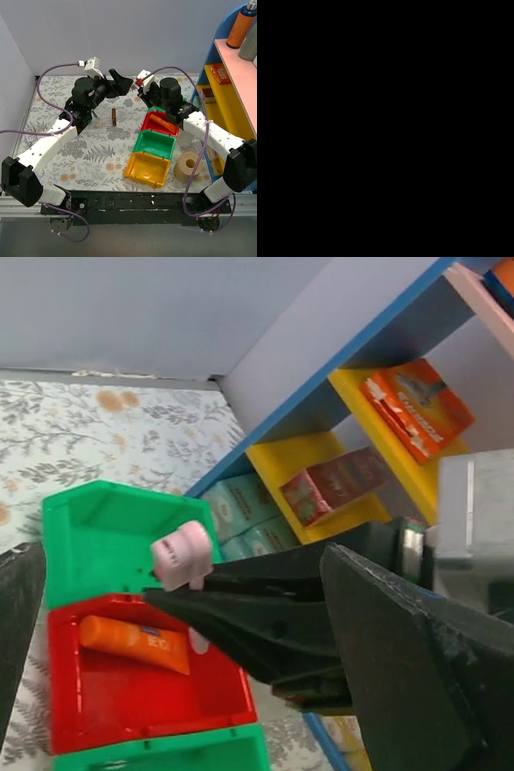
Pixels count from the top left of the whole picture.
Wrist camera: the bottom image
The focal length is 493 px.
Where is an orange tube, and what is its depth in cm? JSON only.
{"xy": [133, 643], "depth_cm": 45.7}
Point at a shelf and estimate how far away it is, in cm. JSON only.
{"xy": [348, 399], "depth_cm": 47.9}
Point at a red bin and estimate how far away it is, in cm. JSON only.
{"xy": [136, 693], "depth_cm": 47.7}
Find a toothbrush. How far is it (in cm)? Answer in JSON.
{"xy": [181, 555], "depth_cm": 18.8}
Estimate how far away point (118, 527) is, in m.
0.563
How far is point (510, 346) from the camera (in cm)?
38.7
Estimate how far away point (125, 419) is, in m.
0.688
